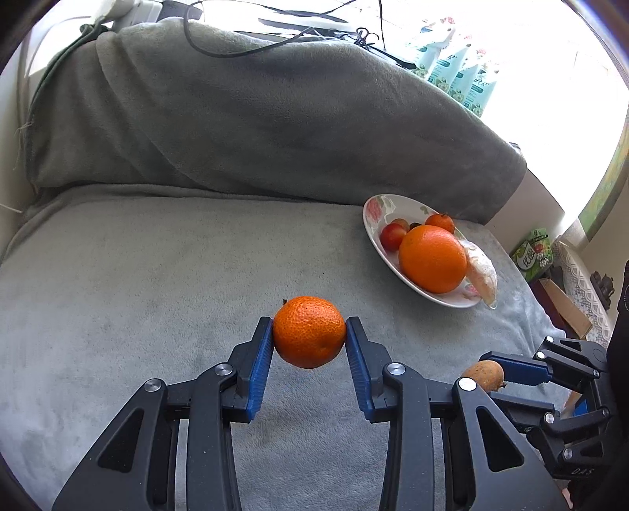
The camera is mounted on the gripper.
<question>Find the depth of the mandarin located at x=309, y=331.
(A) 4.0 inches
(B) 2.1 inches</question>
<answer>A</answer>
<question>Quick one: is the mandarin located at x=309, y=331 under 0.6 inches wide?
(A) No
(B) Yes</question>
<answer>A</answer>
<question>Which of the two, the flowered plate located at x=374, y=214 or the raised backrest located at x=256, y=126, is further from the camera?
(A) the raised backrest
(B) the flowered plate</question>
<answer>B</answer>
<question>Figure out whether the grey blanket located at x=157, y=267 or the red fruit located at x=392, y=237 is nearer the camera.
(A) the grey blanket
(B) the red fruit</question>
<answer>A</answer>
